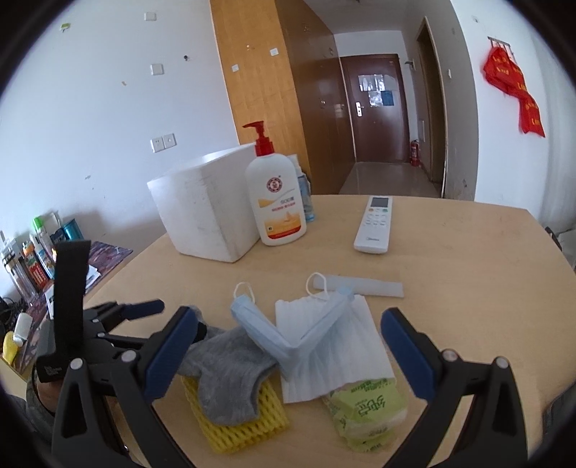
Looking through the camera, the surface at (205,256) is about 370 mm away.
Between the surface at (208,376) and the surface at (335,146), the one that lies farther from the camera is the surface at (335,146).
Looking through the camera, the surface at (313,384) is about 149 mm away.
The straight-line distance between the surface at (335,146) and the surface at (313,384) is 2612 mm.
